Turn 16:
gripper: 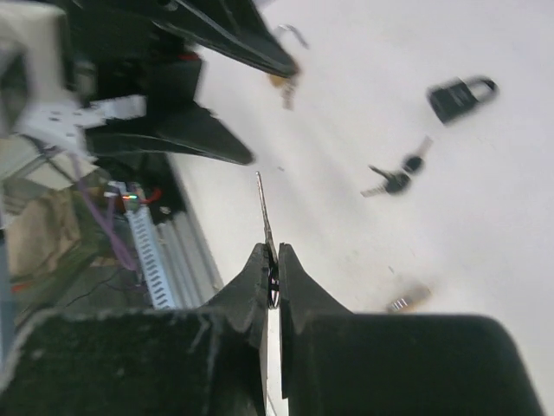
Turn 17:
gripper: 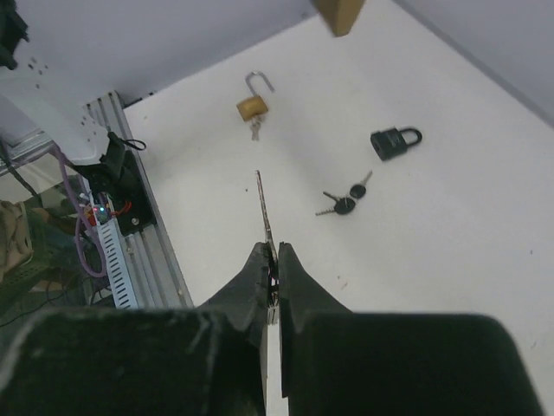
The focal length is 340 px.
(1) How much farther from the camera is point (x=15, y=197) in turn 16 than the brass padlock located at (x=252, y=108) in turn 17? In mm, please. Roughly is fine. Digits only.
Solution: 201
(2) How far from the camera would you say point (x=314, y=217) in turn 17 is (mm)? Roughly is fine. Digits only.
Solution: 593
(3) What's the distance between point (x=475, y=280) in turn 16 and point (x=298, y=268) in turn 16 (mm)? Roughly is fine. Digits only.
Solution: 403
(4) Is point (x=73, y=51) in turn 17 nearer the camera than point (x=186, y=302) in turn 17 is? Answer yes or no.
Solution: no
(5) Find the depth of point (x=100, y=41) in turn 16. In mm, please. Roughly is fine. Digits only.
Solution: 190
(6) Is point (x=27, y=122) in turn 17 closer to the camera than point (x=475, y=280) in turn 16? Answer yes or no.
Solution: no
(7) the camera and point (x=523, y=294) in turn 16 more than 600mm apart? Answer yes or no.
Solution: no
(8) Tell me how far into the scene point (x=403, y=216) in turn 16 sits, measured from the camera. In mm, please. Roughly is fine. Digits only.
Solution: 478
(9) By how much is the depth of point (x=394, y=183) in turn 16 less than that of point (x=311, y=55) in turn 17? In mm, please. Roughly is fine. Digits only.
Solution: 287
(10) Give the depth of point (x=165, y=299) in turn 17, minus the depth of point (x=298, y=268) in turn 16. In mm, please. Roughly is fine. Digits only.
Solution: 463
